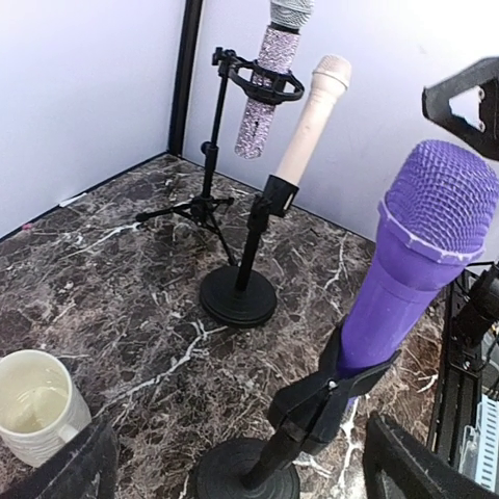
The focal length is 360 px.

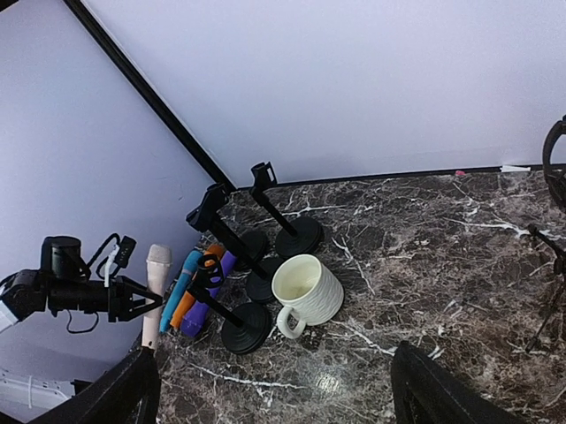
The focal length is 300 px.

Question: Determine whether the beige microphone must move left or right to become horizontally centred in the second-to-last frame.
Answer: Left

